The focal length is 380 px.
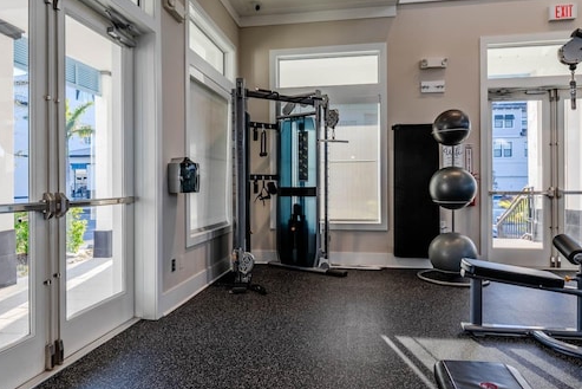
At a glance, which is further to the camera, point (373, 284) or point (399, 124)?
point (399, 124)

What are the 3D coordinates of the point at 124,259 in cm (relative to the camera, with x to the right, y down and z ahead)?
(-134, 52, 309)

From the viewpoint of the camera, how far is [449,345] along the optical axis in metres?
2.67

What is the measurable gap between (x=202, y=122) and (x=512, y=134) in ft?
13.5

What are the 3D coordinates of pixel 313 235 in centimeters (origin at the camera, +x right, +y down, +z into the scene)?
(29, 53, 497)

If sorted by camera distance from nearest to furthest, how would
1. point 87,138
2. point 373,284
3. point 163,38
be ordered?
point 87,138, point 163,38, point 373,284

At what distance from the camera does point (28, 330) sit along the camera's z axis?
2.18m

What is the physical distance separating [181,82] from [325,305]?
252 cm

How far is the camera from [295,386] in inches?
83.9

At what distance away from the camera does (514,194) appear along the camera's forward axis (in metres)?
5.19

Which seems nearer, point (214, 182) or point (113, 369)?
point (113, 369)

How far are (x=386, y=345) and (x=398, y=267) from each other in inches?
106

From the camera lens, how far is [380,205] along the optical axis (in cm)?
532

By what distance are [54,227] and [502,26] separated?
18.3 feet

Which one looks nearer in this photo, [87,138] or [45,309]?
[45,309]

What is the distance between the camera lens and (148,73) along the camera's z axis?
314 centimetres

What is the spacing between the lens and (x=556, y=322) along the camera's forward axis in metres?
3.19

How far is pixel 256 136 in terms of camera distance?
5104 mm

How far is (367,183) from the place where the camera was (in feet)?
17.7

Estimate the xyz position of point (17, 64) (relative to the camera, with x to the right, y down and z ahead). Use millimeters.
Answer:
(-1500, -713, 2074)

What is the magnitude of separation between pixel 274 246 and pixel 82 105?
344cm

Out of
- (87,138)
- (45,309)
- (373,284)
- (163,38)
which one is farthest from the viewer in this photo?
(373,284)

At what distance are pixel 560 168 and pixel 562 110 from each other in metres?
0.77
